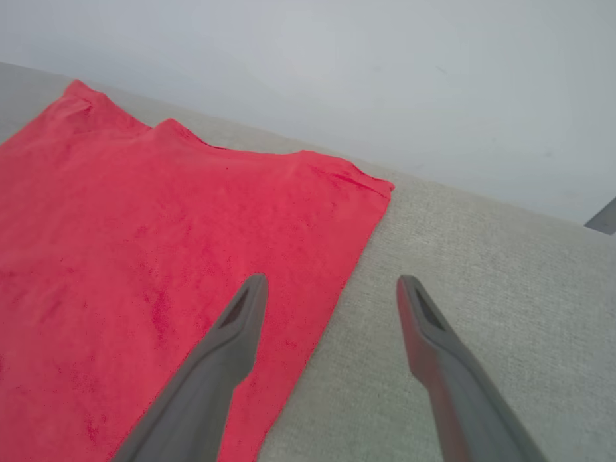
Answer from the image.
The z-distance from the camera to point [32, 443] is 17.9 cm.
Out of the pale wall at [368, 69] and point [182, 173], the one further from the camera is the pale wall at [368, 69].
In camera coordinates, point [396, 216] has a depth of 26.3 cm.
